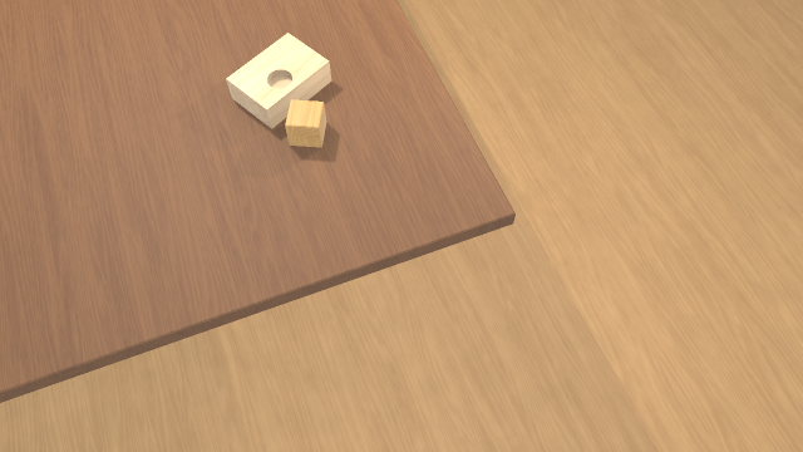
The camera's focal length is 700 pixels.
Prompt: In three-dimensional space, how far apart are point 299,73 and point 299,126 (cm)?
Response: 10

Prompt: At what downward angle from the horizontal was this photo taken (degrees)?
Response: 59

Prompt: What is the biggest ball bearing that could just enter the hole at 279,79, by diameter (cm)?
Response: 4

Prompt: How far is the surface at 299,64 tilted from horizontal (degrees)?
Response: 0

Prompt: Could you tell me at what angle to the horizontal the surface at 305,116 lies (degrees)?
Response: 0

